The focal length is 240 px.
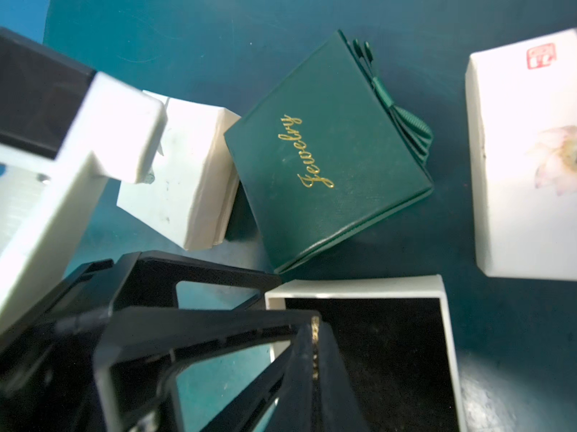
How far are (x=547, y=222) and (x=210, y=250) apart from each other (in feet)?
0.650

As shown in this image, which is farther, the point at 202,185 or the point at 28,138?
the point at 202,185

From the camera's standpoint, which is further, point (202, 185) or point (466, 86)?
point (202, 185)

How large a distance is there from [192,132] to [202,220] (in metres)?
0.053

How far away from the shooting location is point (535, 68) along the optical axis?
83 mm

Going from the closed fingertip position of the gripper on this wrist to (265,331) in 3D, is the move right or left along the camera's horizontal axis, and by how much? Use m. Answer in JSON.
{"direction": "left", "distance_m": 0.022}

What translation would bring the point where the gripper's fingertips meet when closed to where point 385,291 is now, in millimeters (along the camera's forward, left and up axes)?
(11, -31, 17)

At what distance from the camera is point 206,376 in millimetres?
195

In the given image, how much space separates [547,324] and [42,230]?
0.650 feet

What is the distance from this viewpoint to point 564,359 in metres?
0.093

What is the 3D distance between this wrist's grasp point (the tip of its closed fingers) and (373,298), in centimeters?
3.1

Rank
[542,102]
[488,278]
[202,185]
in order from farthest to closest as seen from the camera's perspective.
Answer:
[202,185] > [488,278] > [542,102]

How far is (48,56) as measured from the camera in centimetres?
8.8

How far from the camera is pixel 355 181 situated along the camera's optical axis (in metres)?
0.107

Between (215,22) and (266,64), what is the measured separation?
74mm

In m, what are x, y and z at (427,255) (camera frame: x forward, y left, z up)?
(0.121, -0.072, -0.019)

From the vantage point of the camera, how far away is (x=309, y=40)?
16.2cm

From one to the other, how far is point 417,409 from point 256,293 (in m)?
0.110

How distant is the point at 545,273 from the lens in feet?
0.269

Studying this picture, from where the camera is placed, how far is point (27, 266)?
0.090m

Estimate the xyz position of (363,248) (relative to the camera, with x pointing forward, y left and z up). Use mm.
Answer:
(137, -44, -18)

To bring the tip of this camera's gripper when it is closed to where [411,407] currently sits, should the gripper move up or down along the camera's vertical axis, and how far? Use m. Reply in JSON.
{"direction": "down", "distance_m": 0.026}

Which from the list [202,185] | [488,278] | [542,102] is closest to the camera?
[542,102]

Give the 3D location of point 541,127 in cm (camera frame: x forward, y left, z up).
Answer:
(8.2, -9.5, 3.1)

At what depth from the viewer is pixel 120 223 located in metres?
0.268

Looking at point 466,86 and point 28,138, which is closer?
point 28,138

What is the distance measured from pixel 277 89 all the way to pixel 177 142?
0.259ft
